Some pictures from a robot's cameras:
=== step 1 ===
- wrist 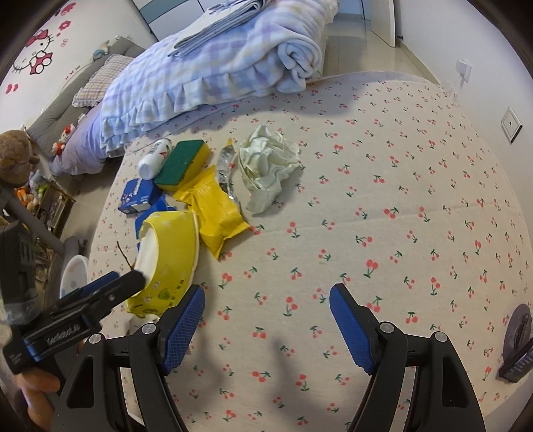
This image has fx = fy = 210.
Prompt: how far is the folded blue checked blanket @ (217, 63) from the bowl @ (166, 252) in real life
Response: 30.6 cm

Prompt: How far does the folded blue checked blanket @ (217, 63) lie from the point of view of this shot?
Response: 24.3 cm

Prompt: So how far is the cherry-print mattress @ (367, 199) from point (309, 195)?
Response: 6.5 cm

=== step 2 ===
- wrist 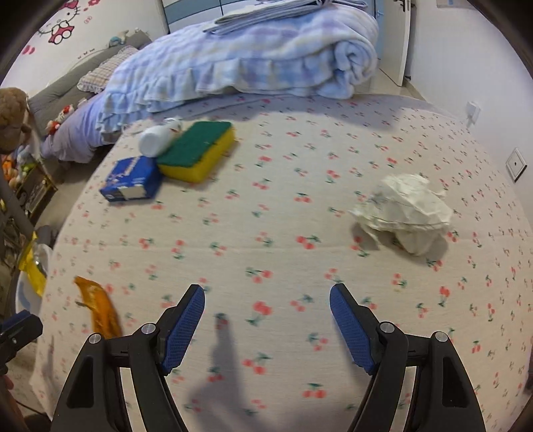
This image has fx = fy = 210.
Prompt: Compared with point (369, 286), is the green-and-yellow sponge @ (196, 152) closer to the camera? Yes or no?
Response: no

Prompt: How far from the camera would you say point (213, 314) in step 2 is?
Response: 13.6 cm

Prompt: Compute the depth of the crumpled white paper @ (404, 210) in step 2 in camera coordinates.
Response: 12.1 cm

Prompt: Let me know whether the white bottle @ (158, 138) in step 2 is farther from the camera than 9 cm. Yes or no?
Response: yes

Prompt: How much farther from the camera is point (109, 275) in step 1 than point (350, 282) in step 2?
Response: 5.1 cm

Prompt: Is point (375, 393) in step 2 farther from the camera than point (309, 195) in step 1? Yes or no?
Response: no

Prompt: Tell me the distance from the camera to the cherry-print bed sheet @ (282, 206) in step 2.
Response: 17.9 cm

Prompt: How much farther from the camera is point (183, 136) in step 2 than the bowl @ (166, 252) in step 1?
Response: 3.5 cm

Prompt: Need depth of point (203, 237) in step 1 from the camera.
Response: 22.8 cm

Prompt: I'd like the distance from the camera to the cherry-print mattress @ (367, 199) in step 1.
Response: 20.4 cm

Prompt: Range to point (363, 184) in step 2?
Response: 18.2 cm

